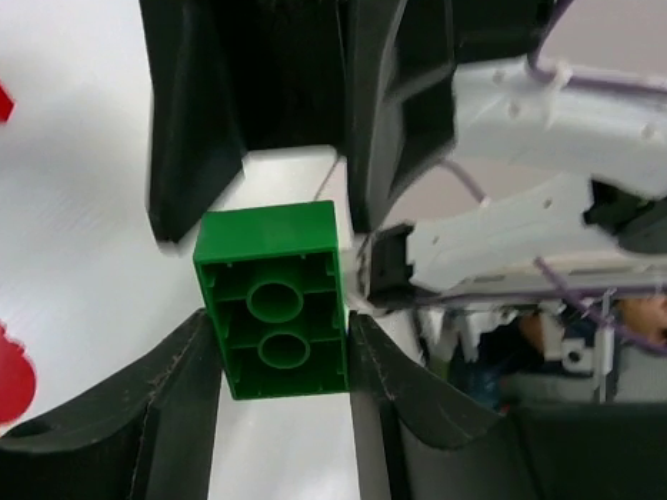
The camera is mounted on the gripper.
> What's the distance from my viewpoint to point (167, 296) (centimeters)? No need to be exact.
45
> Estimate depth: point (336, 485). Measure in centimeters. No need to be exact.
72
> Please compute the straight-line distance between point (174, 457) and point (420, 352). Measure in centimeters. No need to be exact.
117
